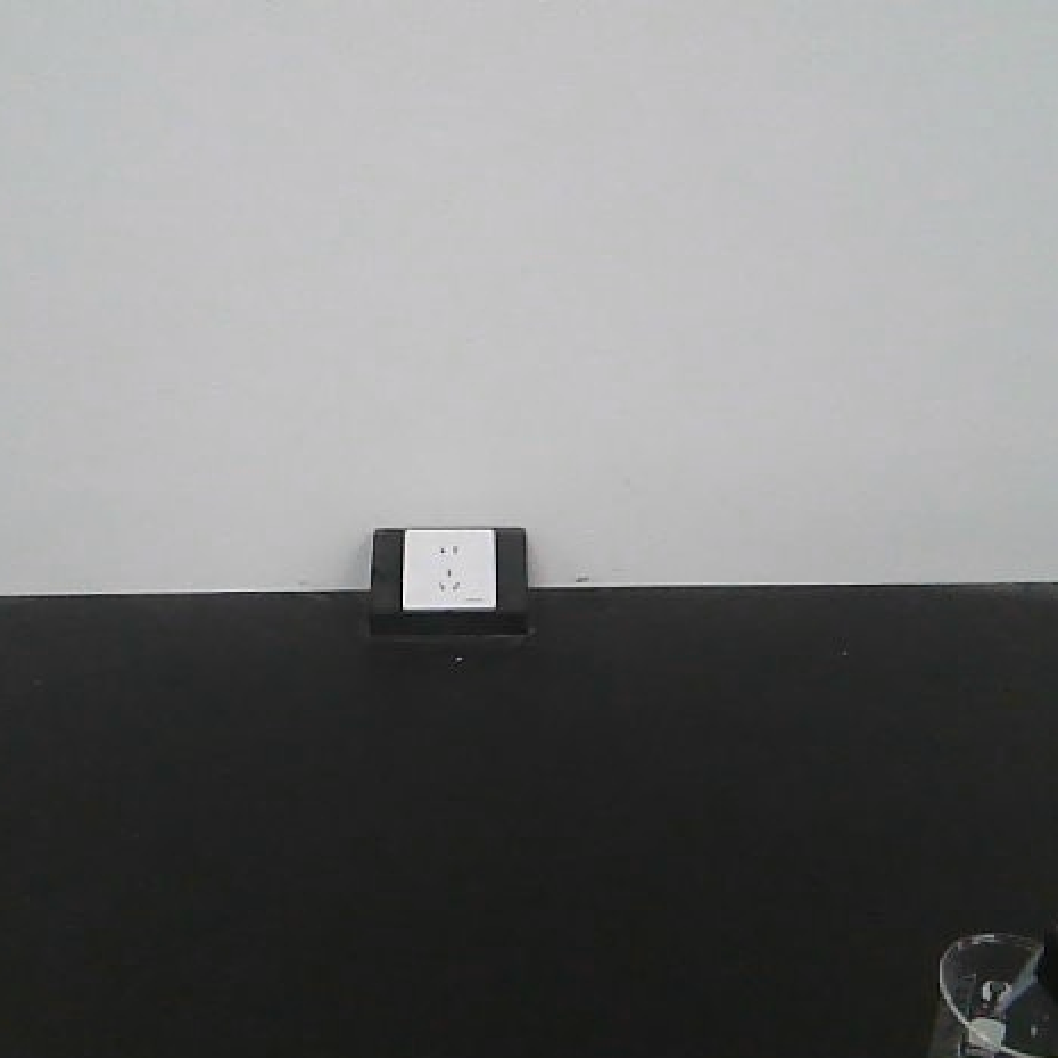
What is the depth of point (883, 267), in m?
1.00
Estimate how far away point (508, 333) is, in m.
1.00
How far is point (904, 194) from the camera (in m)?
0.97
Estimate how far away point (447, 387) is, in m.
1.03
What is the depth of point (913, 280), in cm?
100.7
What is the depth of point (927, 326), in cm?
102.7
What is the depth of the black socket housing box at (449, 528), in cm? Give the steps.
Real size ≈ 14.5 cm
Edge pixels: (374, 529), (524, 526)
Size in pixels = √((524 - 374)² + (529 - 526)²) = 150 px
Focal length ≈ 1120 px
Depth = focal length × real size / size in pixels = 1120 × 14.5 / 150 = 108.3 cm
